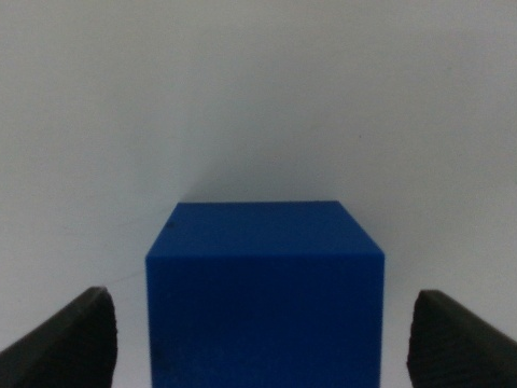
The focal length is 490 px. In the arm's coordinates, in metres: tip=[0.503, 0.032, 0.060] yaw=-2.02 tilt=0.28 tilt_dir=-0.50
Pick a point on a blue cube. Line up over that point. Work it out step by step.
Blue cube: at (265, 302)
Going straight down, the gripper lands at: (260, 328)
Error right in the picture ≈ 0.001 m
Error up in the picture ≈ 0.009 m
Picture right, in the arm's axes = (cos(yaw), sin(yaw)) = (cos(-2.02), sin(-2.02)) = (-0.434, -0.901)
Picture up, in the arm's axes = (-sin(yaw), cos(yaw)) = (0.901, -0.434)
Move = error right × picture right + error up × picture up = 0.001 × (-0.434, -0.901) + 0.009 × (0.901, -0.434) = (0.008, -0.005) m
Goal = tip + move = (0.503, 0.032) + (0.008, -0.005) = (0.511, 0.027) m
Length of the move = √(0.008² + (-0.005)²) = 0.009 m
Lined up already (within 0.02 m)? 0.009 < 0.02, so yes
